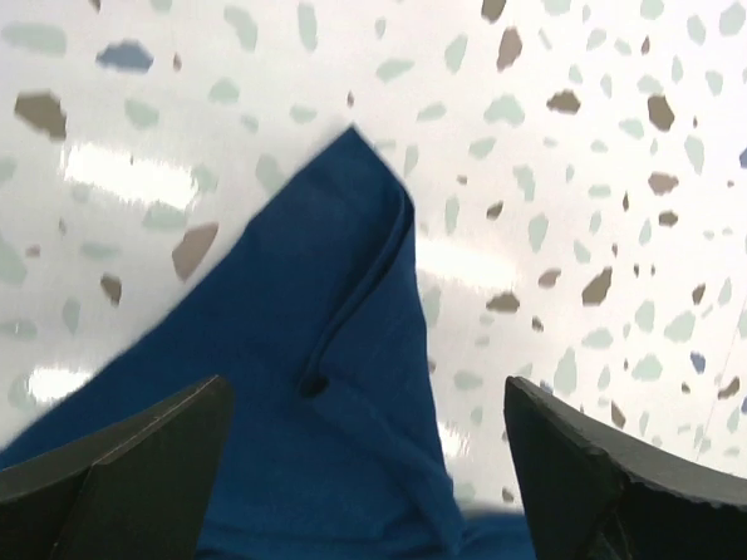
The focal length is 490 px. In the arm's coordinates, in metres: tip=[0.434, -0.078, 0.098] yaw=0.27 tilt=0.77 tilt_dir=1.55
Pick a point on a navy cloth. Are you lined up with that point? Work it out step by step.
Navy cloth: at (332, 507)
Going straight down, the gripper lands at: (325, 339)
Offset right in the image ≈ 0.003 m
Offset up in the image ≈ -0.084 m
Image right, in the arm's axes = (cos(yaw), sin(yaw)) = (cos(0.27), sin(0.27)) = (0.964, 0.267)
Image up, in the arm's axes = (-sin(yaw), cos(yaw)) = (-0.267, 0.964)
Move = offset right * image right + offset up * image up = 0.003 * (0.964, 0.267) + (-0.084) * (-0.267, 0.964) = (0.025, -0.080) m
Target = tip + move = (0.434, -0.078) + (0.025, -0.080) = (0.459, -0.158) m
Length of the move = sqrt(0.025^2 + (-0.080)^2) = 0.084 m
Lined up (within 0.02 m)? 0.084 >= 0.02, so no
